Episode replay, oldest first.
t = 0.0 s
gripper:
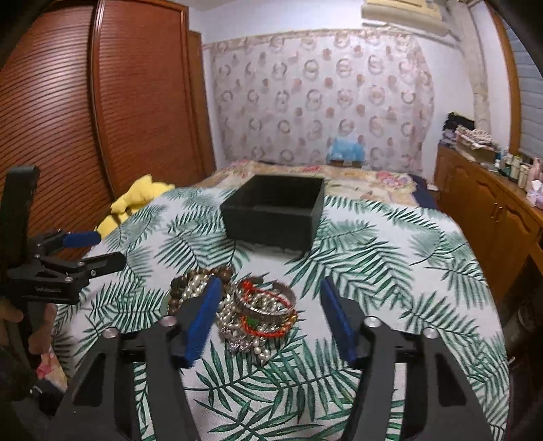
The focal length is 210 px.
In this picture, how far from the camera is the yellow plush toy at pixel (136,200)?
26.4in

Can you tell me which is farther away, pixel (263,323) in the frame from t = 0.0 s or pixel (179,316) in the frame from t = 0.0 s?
Pixel (263,323) in the frame from t = 0.0 s

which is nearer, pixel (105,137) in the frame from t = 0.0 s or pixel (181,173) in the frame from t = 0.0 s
Pixel (105,137) in the frame from t = 0.0 s

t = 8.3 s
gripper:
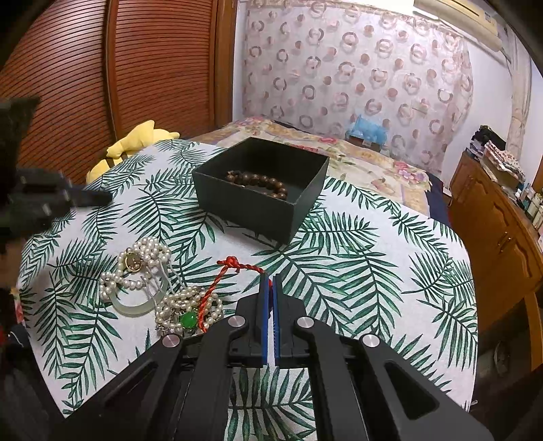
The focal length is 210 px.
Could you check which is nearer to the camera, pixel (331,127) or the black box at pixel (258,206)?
The black box at pixel (258,206)

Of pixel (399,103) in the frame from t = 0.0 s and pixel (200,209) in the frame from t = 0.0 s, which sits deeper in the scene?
Pixel (399,103) in the frame from t = 0.0 s

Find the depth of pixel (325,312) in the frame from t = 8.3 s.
6.8in

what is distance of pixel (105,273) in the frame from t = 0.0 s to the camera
5.5in

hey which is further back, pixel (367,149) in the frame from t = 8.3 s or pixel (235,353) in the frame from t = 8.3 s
Pixel (367,149) in the frame from t = 8.3 s

